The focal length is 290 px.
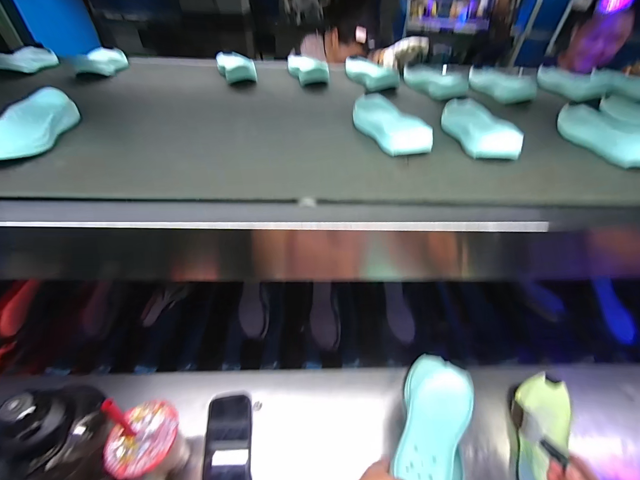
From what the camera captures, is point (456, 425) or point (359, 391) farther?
point (359, 391)

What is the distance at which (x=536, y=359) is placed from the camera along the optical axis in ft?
2.41

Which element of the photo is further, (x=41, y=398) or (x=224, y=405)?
(x=224, y=405)

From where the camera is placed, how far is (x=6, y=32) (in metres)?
0.83

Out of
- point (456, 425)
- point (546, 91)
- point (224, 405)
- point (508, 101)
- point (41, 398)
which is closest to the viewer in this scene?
point (41, 398)

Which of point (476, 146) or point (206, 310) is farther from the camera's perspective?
point (206, 310)

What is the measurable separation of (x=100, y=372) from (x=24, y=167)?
0.49m

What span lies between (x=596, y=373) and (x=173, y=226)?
0.92 m

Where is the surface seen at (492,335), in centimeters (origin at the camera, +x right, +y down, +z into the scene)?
(47.2, 26.0, 78.1)

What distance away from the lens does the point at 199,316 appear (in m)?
0.78

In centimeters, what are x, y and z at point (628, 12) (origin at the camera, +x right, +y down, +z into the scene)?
(105.4, -77.6, 97.7)

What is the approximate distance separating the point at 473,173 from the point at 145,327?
2.557 ft

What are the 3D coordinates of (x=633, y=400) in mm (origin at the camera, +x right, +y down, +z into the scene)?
(661, 340, 604)

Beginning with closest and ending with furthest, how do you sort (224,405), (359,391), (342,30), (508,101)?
(224,405) → (359,391) → (508,101) → (342,30)

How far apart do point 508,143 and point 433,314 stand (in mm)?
472

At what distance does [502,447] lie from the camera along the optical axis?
1.759 feet

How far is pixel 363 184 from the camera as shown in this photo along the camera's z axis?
0.41 meters

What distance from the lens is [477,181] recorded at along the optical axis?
16.78 inches

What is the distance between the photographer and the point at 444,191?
1.288 feet

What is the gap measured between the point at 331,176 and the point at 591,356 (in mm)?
801

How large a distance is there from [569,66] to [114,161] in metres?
1.75

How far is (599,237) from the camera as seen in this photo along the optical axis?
80.0 cm

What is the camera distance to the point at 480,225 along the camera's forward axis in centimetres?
33.0
